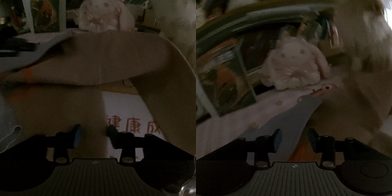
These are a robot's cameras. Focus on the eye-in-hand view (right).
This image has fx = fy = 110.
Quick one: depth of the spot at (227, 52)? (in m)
Estimated at 0.280 m.
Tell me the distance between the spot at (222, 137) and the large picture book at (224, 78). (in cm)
I get 18.2 cm.
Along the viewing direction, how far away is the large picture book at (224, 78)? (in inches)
Approximately 12.1 in.
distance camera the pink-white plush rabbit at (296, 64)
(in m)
I'd estimate 0.331 m.
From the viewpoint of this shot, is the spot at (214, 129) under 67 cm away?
Yes
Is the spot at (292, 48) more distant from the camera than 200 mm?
Yes
